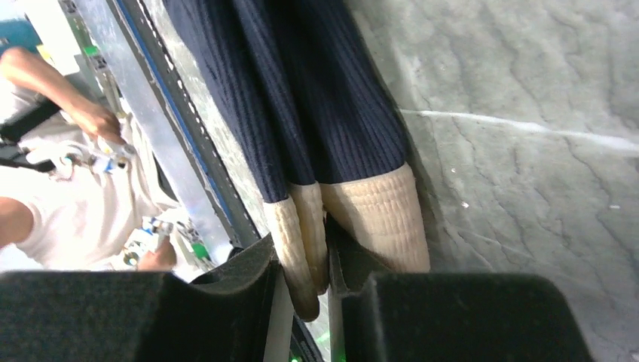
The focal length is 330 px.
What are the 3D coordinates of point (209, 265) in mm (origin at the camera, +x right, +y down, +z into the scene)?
(-290, 215, 820)

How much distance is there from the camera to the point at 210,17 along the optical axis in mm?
82

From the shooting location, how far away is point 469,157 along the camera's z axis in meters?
0.081

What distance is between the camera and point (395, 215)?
9.8cm

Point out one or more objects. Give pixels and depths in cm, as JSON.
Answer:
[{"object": "cream waistband", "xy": [354, 215], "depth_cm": 10.3}]

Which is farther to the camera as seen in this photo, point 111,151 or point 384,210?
point 111,151

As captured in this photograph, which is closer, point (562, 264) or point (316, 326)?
point (562, 264)

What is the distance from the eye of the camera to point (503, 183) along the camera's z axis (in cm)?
7.7

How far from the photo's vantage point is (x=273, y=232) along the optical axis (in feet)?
0.312

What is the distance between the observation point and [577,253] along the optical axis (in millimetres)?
70

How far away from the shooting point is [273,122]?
0.092 meters

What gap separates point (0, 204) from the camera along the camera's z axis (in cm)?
82.5

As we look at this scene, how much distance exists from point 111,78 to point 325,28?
0.817 metres

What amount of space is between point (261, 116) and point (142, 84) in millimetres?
406

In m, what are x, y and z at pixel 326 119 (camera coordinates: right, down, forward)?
(0.000, -0.017, 0.094)

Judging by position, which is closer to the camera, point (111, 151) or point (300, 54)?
point (300, 54)

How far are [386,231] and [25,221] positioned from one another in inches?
43.57
